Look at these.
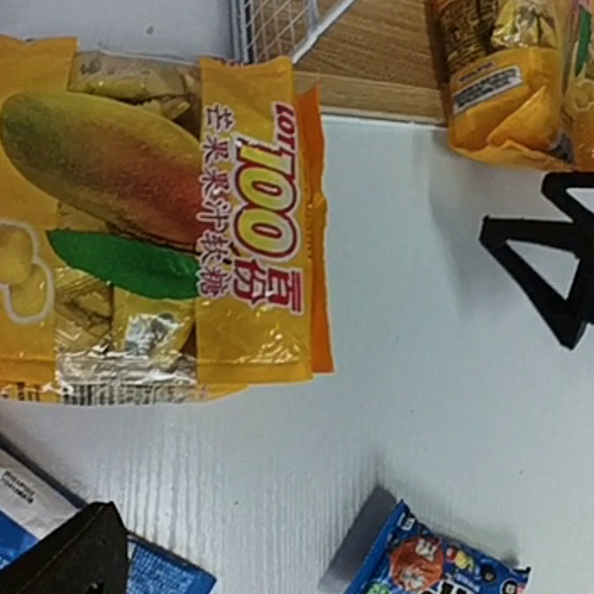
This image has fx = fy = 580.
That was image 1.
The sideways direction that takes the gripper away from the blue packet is left.
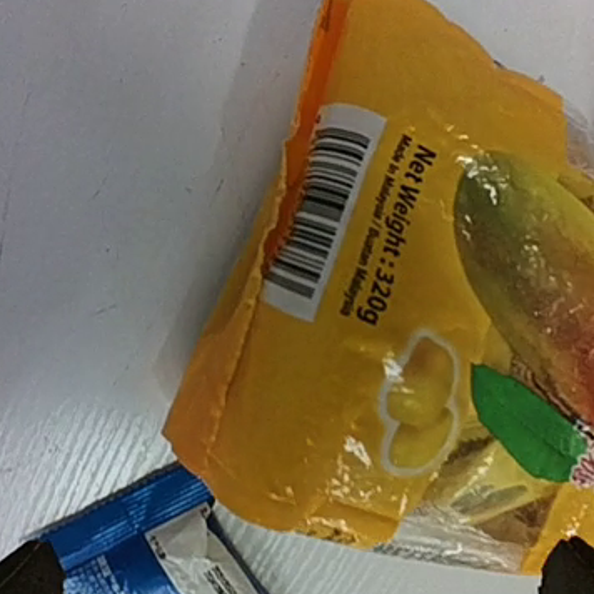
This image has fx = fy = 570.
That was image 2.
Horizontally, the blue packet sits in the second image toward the left.
